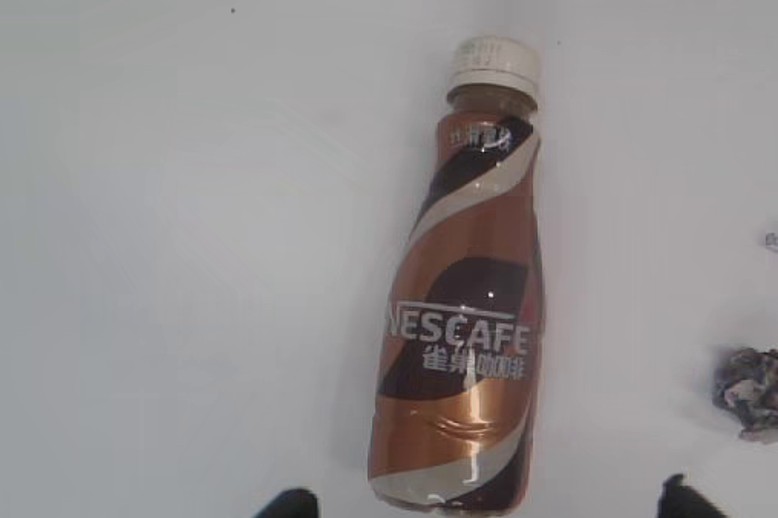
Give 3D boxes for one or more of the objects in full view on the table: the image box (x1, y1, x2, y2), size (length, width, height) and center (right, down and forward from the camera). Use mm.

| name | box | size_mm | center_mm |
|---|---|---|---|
| brown coffee bottle | [369, 37, 544, 516] | [160, 53, 58] | [28, 6, 273] |

